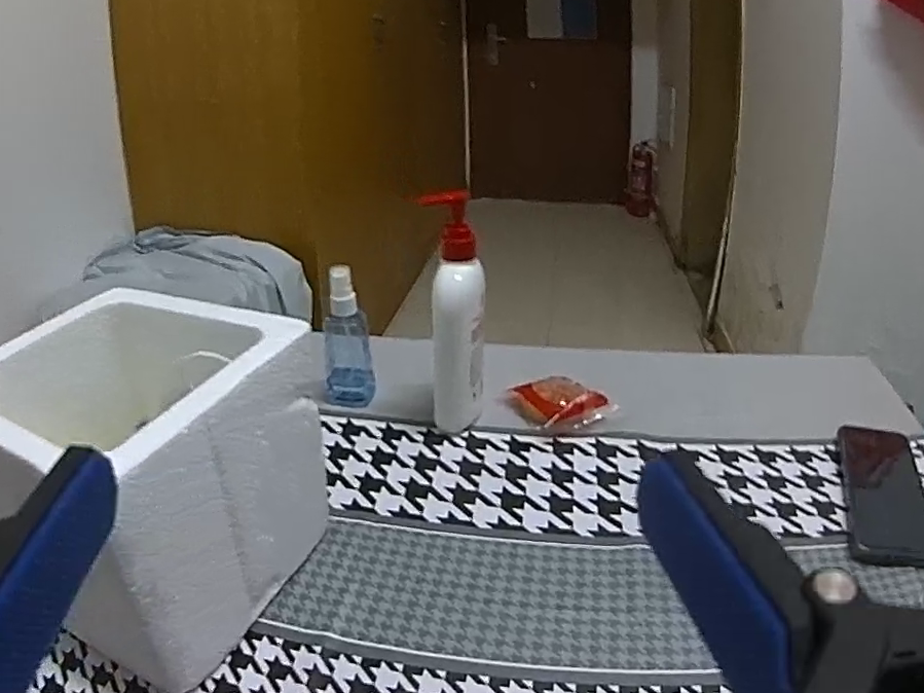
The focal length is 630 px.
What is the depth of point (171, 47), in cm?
157.3
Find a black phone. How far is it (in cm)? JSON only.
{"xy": [886, 495], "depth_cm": 34.4}
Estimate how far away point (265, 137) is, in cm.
159.3
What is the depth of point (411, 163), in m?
2.64
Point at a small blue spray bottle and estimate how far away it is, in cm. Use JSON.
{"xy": [346, 354], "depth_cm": 56.1}
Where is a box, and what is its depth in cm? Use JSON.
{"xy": [170, 477], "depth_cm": 26.1}
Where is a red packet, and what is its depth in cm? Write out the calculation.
Location: (557, 402)
Edge pixels: (522, 413), (601, 393)
Apparent span = √((601 - 522)² + (413 - 393)²) = 81 px
True span ≈ 7.1 cm
Depth = focal length × true span / apparent span = 630 × 7.1 / 81 = 55.2 cm
